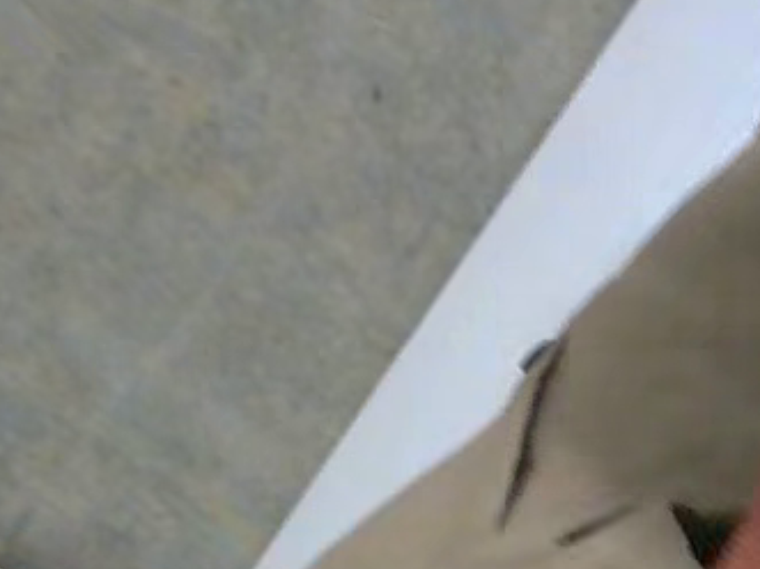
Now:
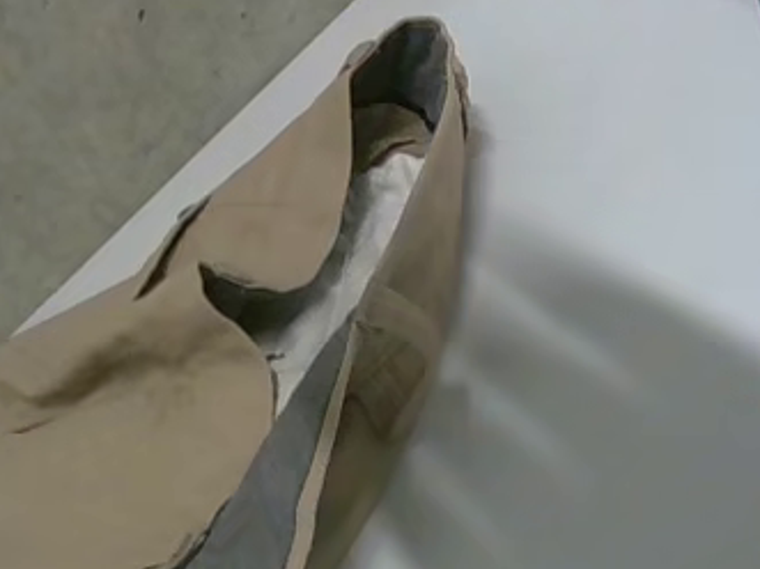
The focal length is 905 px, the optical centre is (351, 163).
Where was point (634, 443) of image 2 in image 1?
out of view
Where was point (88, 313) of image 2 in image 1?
[426, 518]
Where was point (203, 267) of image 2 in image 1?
[681, 505]
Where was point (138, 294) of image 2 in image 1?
[508, 499]
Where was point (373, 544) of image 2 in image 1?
out of view
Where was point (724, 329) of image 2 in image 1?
out of view
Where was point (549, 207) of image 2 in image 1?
out of view
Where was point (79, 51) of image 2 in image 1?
[312, 154]
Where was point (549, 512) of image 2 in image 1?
out of view
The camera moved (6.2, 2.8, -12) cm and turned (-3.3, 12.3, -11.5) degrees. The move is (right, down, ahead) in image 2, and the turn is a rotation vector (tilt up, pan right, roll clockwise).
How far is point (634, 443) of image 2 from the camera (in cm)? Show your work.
In image 1: out of view, so can't triangulate
Depth by eye ≈ 20.0 cm
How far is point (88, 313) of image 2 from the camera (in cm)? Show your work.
In image 1: (426, 518)
Lens distortion: small
Without the rotation = (426, 518) rotated by (3.3, -12.3, 11.5) degrees = (166, 452)
Disparity in y = 452 - 313 = 139 px
Pixels from centre = 452 - 163 = 289 px
Depth = (focal length * move down - pixels from centre * move ahead) / disparity = (905 * 2.8 - 289 * (-12)) / 139 = (2534 - (-3468)) / 139 = 6002 / 139 = 43.2 cm
